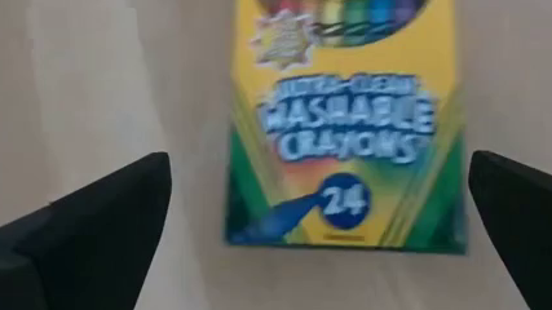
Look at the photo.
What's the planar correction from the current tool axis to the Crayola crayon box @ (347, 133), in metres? right by 0.008 meters, up by 0.003 meters
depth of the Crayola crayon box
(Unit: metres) approx. 0.126 meters
